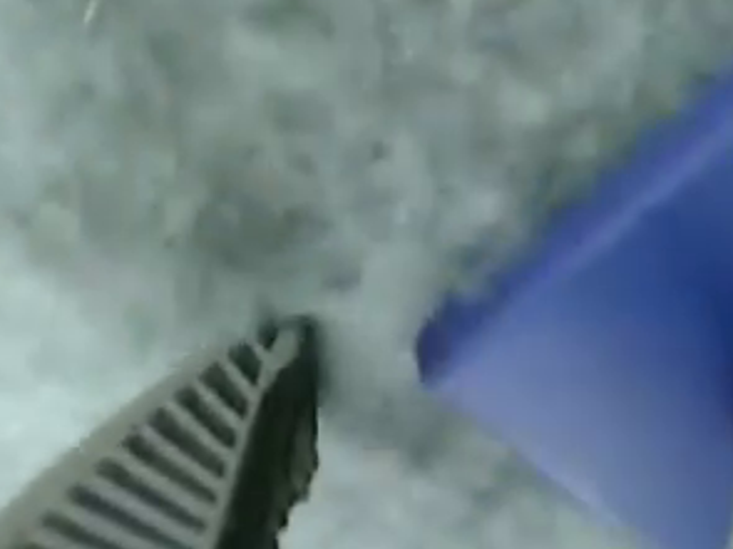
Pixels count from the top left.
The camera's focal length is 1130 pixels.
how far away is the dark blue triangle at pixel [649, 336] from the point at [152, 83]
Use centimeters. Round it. 6 centimeters
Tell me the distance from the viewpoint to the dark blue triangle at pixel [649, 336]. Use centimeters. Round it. 12 centimeters
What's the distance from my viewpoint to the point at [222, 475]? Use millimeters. 100 millimeters
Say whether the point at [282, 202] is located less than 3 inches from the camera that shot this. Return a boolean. False
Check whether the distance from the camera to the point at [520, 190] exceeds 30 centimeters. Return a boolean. False
